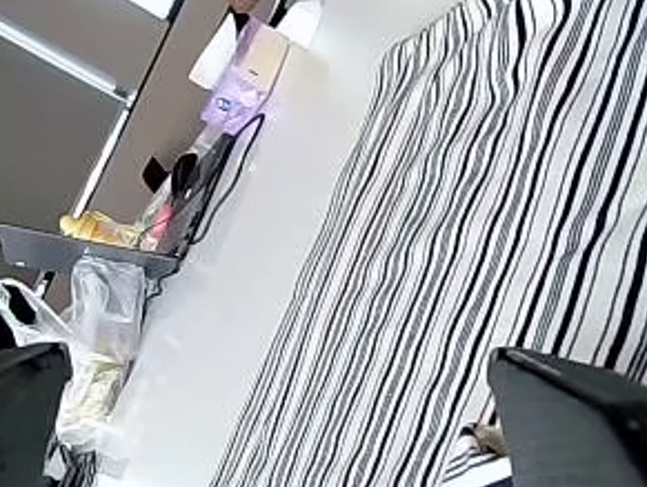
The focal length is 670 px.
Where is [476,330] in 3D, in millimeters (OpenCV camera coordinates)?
(52, 30, 231)

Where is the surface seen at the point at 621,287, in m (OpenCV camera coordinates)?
(0.079, 0.012, 0.183)

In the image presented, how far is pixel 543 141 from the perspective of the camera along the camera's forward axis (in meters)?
0.263

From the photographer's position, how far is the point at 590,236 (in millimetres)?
207

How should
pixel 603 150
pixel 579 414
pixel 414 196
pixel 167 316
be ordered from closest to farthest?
1. pixel 579 414
2. pixel 603 150
3. pixel 414 196
4. pixel 167 316

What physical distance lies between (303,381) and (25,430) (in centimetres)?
26.5

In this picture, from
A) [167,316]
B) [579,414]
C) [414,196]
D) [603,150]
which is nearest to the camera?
[579,414]

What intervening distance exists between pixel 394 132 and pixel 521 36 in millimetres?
98

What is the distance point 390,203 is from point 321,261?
0.222 feet

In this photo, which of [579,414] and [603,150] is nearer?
[579,414]

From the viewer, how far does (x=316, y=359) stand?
1.126ft

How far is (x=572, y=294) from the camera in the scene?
19.9 centimetres

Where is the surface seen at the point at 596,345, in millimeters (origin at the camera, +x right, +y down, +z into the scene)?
(72, 27, 178)

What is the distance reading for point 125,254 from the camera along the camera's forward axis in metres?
0.965

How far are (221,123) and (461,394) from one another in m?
0.802

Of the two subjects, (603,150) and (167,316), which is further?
(167,316)

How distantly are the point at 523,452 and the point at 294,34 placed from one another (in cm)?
90.6

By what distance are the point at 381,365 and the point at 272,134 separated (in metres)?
0.522

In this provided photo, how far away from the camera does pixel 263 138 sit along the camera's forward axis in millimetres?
819

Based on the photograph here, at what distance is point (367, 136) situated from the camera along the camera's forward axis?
463 mm

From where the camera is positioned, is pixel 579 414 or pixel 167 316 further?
pixel 167 316

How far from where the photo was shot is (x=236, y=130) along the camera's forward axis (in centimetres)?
96.1

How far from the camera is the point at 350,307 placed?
1.121 ft
